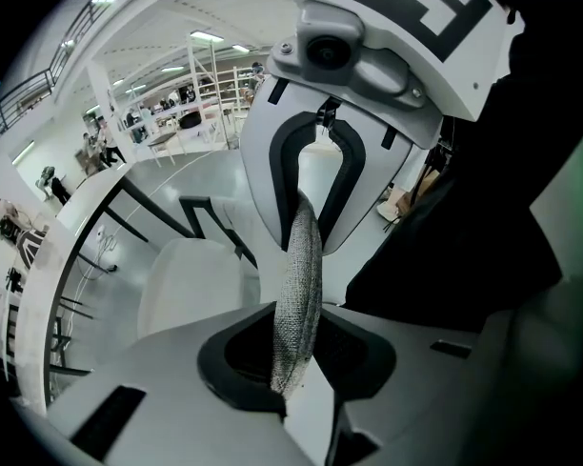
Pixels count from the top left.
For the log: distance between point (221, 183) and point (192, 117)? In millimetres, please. Estimated: 1505 mm.
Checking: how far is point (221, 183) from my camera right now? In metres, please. 1.441 m, roughly.
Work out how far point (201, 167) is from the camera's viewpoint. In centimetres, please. I'd say 162.3 cm.
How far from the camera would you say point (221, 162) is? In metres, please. The depth is 1.680 m.
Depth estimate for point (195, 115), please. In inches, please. Maybe 64.6 in.
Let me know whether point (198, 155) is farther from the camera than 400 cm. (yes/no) no
